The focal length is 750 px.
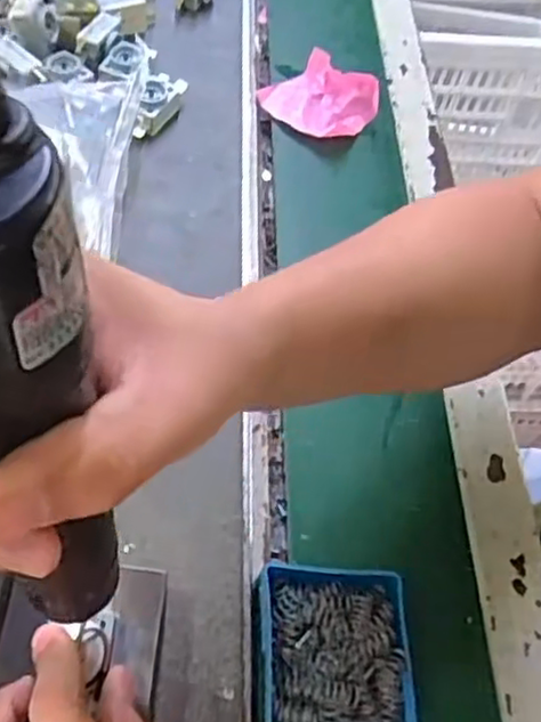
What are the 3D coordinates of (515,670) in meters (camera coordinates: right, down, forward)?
(0.121, 0.152, 0.400)

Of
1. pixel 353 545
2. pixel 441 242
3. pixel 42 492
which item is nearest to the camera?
pixel 42 492

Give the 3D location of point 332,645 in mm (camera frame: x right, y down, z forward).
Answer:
(28, 131, 370)

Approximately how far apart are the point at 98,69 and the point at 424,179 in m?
0.26

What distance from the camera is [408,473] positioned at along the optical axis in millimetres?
439

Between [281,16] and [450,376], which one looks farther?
[281,16]

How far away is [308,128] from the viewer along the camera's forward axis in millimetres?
573

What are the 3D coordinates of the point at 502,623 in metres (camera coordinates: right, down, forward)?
(0.118, 0.133, 0.410)

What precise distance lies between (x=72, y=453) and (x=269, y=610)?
0.789 ft

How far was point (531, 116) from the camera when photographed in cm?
102.3

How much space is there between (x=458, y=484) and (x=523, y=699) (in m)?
0.11

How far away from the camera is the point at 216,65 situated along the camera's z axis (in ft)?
1.82

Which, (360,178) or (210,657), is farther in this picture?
(360,178)

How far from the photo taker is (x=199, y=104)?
52.9 cm

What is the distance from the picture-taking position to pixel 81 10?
1.689 ft

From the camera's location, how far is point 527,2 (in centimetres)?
153.4

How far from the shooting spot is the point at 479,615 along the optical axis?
0.41 meters

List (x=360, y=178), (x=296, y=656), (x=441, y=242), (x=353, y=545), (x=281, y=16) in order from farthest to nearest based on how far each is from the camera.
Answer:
(x=281, y=16) → (x=360, y=178) → (x=353, y=545) → (x=296, y=656) → (x=441, y=242)

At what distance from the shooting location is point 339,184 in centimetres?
55.6

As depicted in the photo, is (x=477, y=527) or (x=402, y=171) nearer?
(x=477, y=527)

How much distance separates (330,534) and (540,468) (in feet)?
0.74

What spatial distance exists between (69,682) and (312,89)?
1.554ft

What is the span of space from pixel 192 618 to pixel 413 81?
1.543 feet
